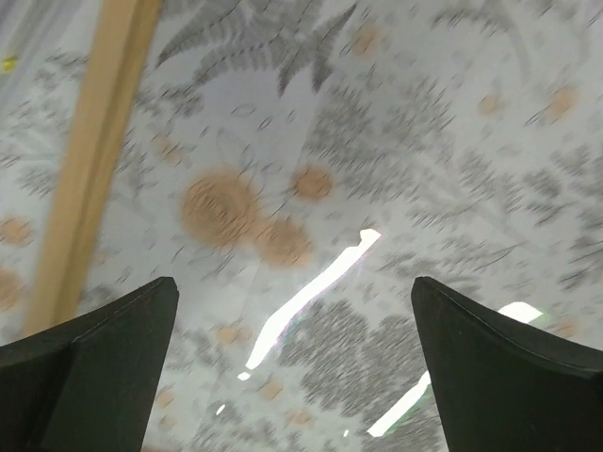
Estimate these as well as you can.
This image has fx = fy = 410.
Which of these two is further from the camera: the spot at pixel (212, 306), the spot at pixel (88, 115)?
Farther: the spot at pixel (212, 306)
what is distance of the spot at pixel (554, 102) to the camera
Depth: 0.225 m.
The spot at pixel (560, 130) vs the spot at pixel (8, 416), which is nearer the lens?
The spot at pixel (8, 416) is the nearer one.
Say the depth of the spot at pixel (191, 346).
Estimated at 0.250 m.
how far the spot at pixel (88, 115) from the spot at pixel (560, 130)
Best guess: 0.257 m.
